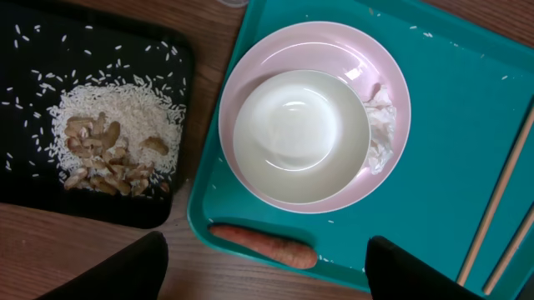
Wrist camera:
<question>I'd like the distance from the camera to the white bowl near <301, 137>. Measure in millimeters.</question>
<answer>roughly 280 millimeters</answer>
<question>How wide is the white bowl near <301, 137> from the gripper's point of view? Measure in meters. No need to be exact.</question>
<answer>roughly 0.13 meters</answer>
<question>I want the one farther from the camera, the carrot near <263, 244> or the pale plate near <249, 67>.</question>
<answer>the carrot</answer>
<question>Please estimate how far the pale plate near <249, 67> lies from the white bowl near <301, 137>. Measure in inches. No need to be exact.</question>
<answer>roughly 3 inches</answer>
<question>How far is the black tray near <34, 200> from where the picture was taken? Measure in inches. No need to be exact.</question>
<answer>roughly 11 inches</answer>
